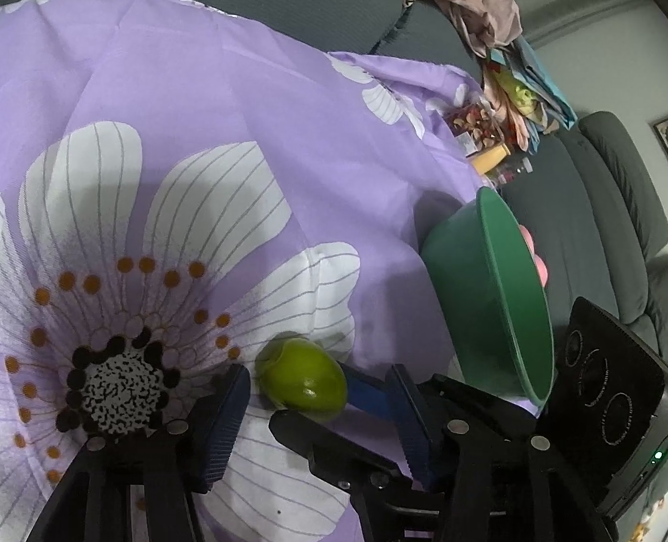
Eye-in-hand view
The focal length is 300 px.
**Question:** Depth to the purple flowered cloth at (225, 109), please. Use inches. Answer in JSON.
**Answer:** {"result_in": 6.0}

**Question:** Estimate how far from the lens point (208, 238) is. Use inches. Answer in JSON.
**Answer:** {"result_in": 4.1}

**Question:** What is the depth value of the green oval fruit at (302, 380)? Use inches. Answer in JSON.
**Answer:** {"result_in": 4.3}

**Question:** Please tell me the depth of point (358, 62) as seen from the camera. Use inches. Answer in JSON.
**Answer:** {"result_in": 15.2}

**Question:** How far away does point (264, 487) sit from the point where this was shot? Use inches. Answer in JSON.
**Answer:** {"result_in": 4.1}

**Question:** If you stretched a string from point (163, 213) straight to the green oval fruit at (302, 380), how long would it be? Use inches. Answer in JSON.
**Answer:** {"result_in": 3.3}

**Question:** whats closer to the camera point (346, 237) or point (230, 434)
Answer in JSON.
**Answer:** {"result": "point (230, 434)"}

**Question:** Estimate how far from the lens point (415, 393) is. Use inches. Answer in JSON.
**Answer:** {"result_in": 3.7}

